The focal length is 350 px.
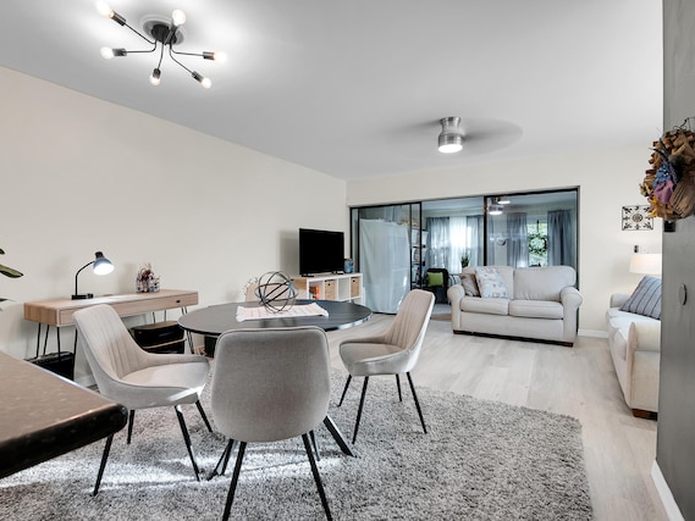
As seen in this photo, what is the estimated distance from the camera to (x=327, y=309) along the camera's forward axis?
7.23 ft

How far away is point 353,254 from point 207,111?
12.6ft

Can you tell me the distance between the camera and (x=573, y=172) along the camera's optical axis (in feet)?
15.2

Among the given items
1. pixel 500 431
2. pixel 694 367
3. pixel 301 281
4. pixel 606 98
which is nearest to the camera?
pixel 694 367

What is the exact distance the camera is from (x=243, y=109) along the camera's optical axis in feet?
10.5

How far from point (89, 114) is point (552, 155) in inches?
207

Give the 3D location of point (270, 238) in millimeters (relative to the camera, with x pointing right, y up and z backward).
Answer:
(-1047, 297, -4753)

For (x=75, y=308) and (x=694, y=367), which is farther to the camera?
(x=75, y=308)

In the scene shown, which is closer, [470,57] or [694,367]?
[694,367]

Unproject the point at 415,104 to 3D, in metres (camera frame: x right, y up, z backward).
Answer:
(0.61, 1.39, -3.13)

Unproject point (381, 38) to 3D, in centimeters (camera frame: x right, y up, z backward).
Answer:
(21, 138, -218)

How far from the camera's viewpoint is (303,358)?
134 centimetres

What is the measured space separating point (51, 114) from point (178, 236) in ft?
4.56

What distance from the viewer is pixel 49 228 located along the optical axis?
2.74 metres

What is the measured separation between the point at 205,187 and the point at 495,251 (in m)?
4.22

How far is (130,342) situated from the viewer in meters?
1.94

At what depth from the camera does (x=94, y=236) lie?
2996 millimetres

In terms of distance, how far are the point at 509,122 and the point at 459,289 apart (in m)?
2.11

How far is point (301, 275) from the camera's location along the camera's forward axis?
5.05m

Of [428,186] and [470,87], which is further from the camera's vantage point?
[428,186]

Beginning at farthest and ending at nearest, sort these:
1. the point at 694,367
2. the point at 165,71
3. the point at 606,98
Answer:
the point at 606,98, the point at 165,71, the point at 694,367

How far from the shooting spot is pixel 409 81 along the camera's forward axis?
2718mm

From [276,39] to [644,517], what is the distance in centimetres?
307
